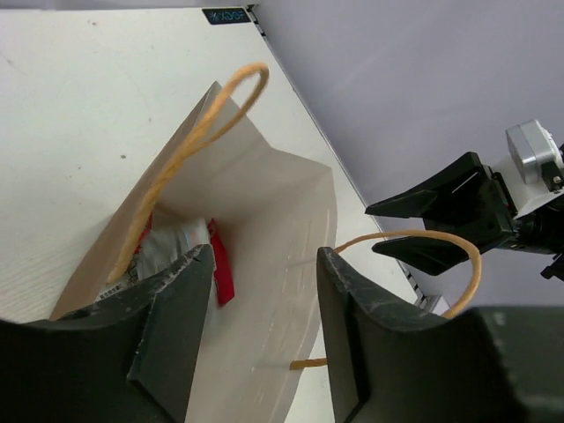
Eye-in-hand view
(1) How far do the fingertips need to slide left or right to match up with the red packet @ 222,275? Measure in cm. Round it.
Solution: 5 centimetres to the left
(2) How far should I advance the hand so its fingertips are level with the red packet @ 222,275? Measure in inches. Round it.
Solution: 3 inches
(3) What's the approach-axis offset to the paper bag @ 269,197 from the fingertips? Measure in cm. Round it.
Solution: 12 centimetres
